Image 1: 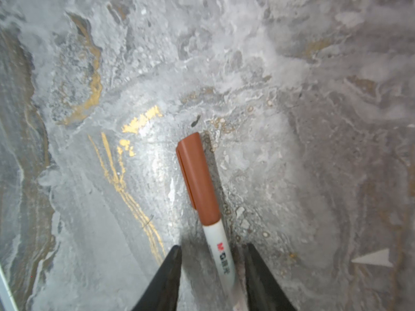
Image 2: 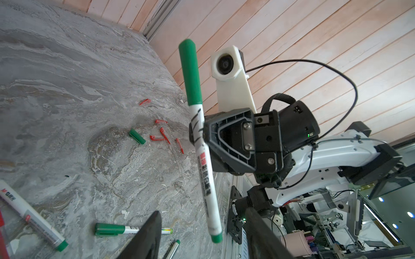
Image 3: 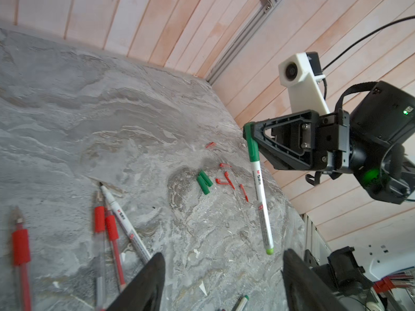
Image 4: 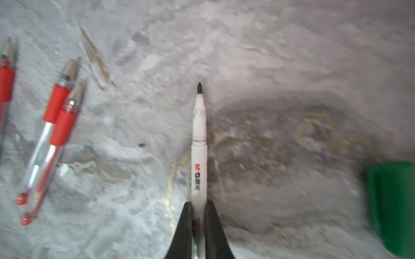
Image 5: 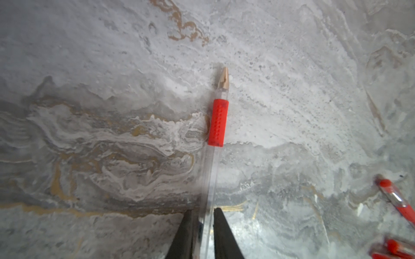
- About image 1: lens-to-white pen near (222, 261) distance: 8.7 cm.
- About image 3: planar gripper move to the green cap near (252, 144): Right by 2.8 cm and up by 1.7 cm.
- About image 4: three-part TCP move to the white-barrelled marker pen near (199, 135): Left by 0.1 cm, up by 4.6 cm and forward by 1.3 cm.
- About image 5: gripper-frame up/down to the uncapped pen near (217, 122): Up by 5.0 cm.
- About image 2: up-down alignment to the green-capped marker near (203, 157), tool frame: Up by 1.8 cm.
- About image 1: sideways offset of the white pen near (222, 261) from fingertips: Right by 0.4 cm.
